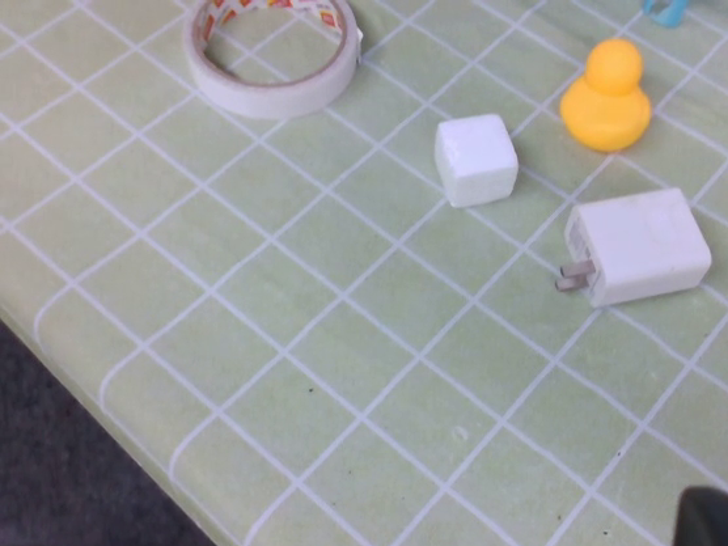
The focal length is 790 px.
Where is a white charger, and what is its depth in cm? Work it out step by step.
Position in the image: (638, 248)
Edges: (573, 259), (701, 234)
Size in pixels = sqrt((701 - 573)**2 + (259 - 234)**2) = 130 px
Real size ~ 6.0 cm
Distance from the camera = focal length * real size / size in pixels = 790 * 6.0 / 130 = 36.5 cm
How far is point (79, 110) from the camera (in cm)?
42.7
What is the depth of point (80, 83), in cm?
43.5
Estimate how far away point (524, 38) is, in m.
0.469
